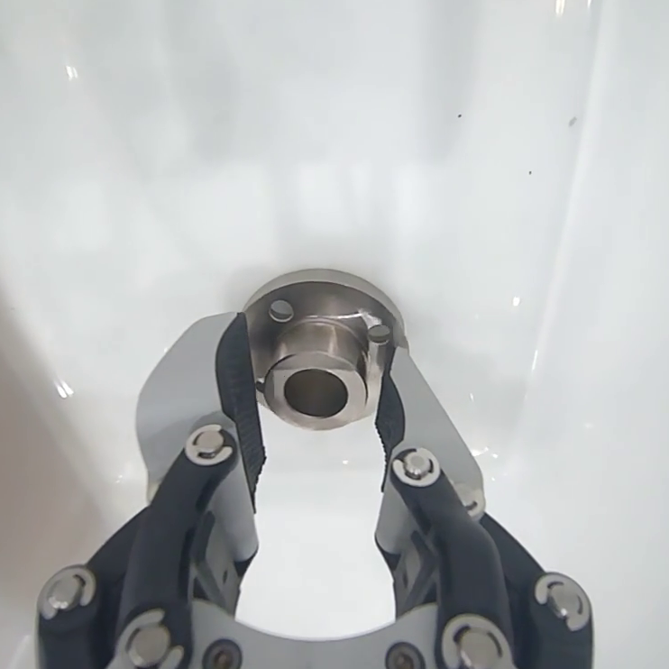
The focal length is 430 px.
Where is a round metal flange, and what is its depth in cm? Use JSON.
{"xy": [325, 334], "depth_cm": 13.1}
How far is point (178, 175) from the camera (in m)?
0.125
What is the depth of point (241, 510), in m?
0.087
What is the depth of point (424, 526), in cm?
7.5
